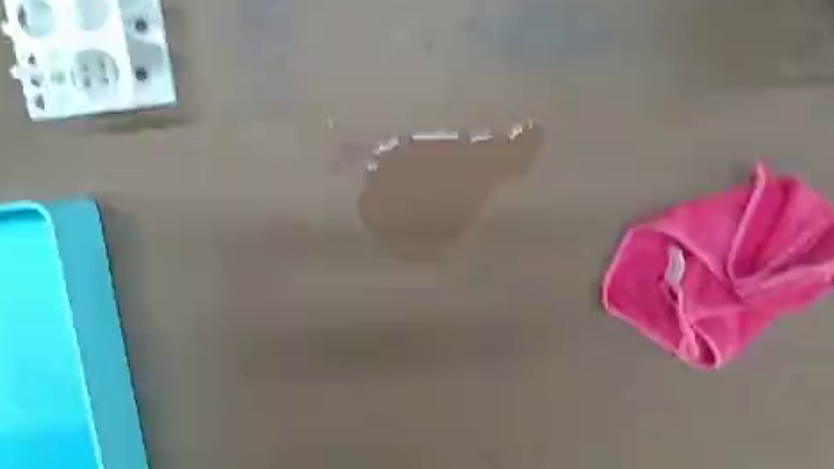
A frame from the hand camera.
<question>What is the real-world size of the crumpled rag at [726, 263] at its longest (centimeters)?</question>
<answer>17.0 cm</answer>
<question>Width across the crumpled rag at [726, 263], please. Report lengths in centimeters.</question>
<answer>12.0 cm</answer>
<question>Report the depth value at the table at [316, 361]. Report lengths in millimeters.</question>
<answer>571 mm</answer>
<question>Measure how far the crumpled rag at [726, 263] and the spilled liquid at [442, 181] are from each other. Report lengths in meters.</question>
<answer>0.228 m</answer>
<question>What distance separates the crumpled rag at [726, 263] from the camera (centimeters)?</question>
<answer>52.9 cm</answer>
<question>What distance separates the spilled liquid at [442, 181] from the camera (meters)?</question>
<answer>0.533 m</answer>
